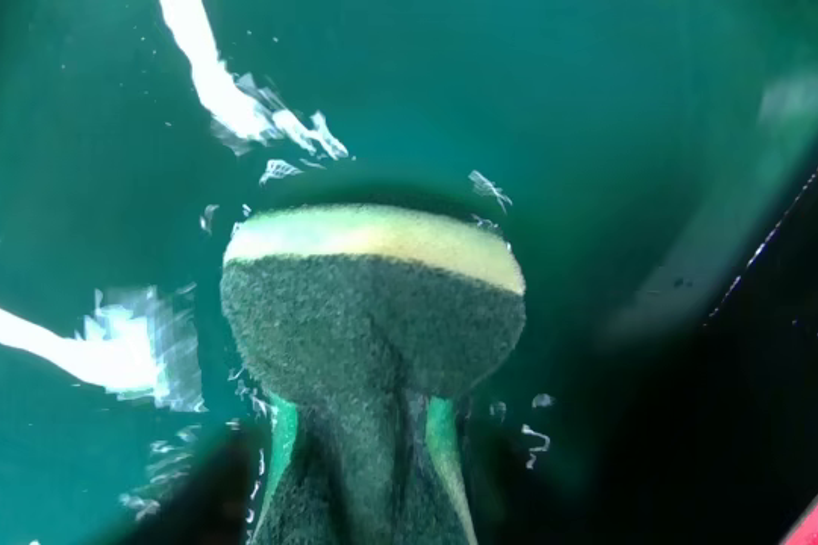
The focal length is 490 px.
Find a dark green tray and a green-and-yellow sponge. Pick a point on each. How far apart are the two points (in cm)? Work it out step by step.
Dark green tray: at (37, 182), depth ≈ 10.8 cm
Green-and-yellow sponge: at (368, 320), depth ≈ 8.2 cm
Offset in the image plane ≈ 7.9 cm
Depth offset = 10.8 - 8.2 = 2.6 cm
Total distance = √(offset in the image plane² + depth offset²) = √(7.9² + 2.6²) = 8.3 cm
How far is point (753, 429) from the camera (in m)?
0.095
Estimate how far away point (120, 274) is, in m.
0.112
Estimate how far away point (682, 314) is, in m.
0.112
